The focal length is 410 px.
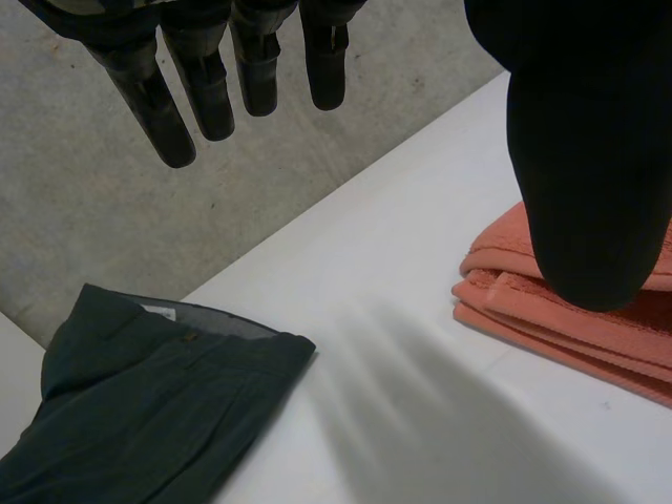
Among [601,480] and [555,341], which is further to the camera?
[555,341]

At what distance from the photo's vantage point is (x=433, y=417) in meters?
0.227

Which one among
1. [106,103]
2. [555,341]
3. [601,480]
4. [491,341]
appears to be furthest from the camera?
[106,103]

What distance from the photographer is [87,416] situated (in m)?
0.328

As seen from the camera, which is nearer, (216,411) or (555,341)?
(555,341)

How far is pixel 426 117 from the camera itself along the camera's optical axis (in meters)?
0.761

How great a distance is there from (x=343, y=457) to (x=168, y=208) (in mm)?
556

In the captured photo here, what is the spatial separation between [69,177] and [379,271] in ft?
1.713

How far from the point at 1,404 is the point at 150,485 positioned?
1.450ft

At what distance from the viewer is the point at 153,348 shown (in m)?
0.432

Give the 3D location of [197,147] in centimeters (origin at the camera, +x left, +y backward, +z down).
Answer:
(22.5, -66.4, -17.5)

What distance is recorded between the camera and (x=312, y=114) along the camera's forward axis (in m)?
0.702

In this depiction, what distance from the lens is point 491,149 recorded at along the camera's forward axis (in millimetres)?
482

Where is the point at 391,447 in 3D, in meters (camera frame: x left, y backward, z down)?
(-0.030, -0.226, 0.106)

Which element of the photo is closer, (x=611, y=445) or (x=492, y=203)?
(x=611, y=445)

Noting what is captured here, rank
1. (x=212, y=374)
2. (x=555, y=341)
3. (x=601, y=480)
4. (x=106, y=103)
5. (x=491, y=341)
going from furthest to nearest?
(x=106, y=103), (x=212, y=374), (x=491, y=341), (x=555, y=341), (x=601, y=480)

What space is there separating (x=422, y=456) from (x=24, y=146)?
68.6 cm

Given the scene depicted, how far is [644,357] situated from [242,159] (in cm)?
62.6

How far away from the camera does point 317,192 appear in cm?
74.0

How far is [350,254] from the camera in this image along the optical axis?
0.463 m

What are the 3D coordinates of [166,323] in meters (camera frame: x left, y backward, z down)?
(0.193, -0.465, 0.078)

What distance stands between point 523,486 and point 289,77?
656 millimetres

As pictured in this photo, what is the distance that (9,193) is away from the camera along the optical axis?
0.608m
